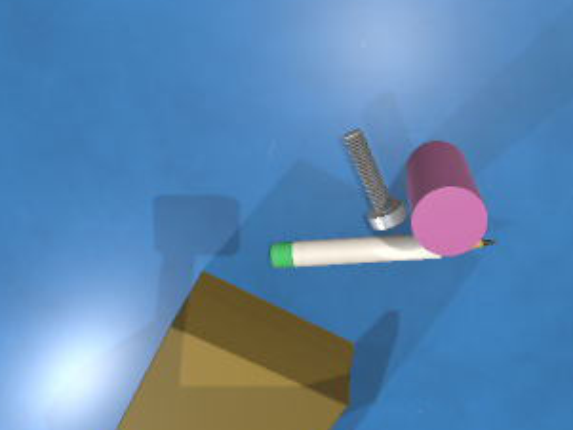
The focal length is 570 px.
Can you estimate how far the cylinder @ [444, 200] is from the bolt @ [375, 183], in inches? Roughly is fine. Say it as you would aloud.
=> Two inches.
Estimate depth: the cylinder @ [444, 200]. In inches, please. Roughly is fine. Say it as you would aloud.
=> Nine inches.
How far away does the marker @ [351, 252] sit from the point where this was shot, in inches? Roughly is fine. Say it as you would aloud.
=> Eleven inches.
Is pixel [362, 429] in front of the bolt @ [375, 183], as seen from the camera? Answer yes or no.
=> No.
